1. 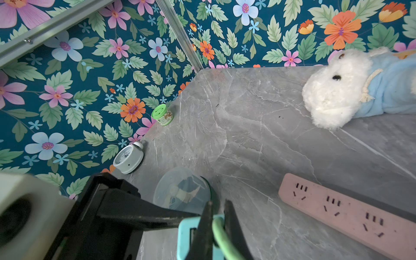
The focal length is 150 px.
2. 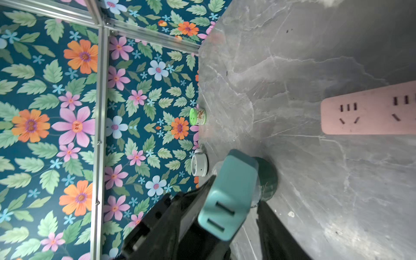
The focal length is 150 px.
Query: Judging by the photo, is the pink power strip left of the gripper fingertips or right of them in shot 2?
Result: right
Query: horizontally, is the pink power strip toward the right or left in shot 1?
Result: right
